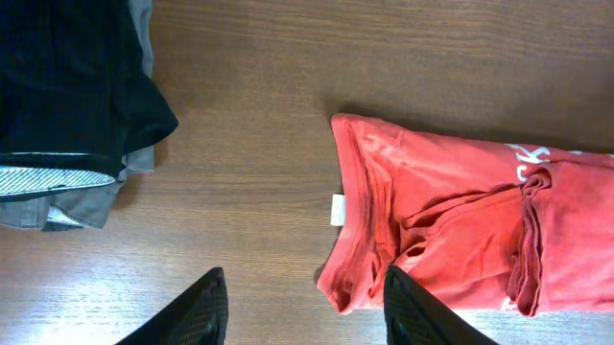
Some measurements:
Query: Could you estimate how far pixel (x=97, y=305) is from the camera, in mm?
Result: About 336 mm from the camera.
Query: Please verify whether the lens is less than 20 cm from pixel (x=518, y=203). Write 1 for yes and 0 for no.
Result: 0
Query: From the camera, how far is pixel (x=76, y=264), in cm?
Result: It's roughly 33.0 cm from the lens.
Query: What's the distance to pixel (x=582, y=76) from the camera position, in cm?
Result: Depth: 33.0 cm.
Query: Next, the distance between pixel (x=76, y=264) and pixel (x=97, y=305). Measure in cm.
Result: Estimated: 5.0 cm.
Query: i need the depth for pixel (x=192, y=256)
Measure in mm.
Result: The camera is 334 mm from pixel (x=192, y=256).
